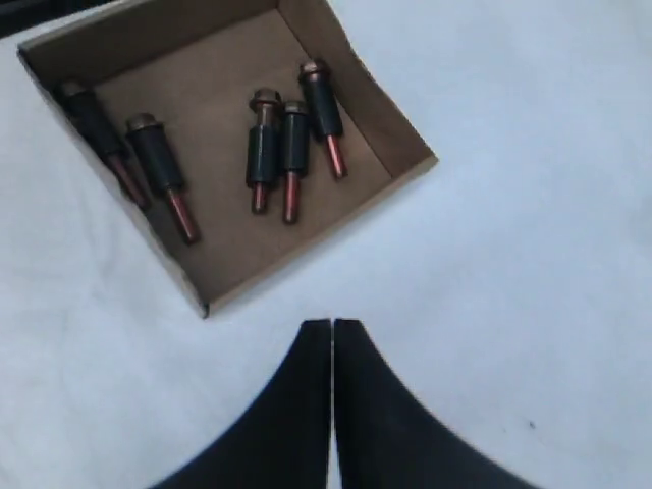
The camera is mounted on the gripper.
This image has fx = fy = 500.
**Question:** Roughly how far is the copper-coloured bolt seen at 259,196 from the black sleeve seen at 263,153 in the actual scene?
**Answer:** About 25 mm.

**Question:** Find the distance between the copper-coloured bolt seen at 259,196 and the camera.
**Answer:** About 291 mm.

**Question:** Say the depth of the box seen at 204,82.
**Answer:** About 306 mm.

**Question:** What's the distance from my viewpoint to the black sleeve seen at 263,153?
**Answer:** About 291 mm.

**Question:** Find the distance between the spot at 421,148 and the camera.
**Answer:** About 280 mm.

